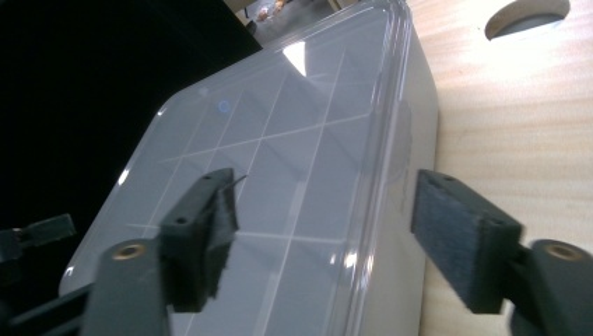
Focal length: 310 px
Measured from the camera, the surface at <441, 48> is 10.1 inches away.
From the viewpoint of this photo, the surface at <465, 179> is 7.6 inches away.
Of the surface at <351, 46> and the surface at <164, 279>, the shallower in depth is the surface at <164, 279>.
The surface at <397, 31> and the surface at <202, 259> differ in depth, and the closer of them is the surface at <202, 259>.
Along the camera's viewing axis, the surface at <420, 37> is 11.0 inches out.
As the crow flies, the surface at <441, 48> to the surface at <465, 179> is 5.0 inches.
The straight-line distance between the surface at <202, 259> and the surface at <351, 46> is 8.3 inches.
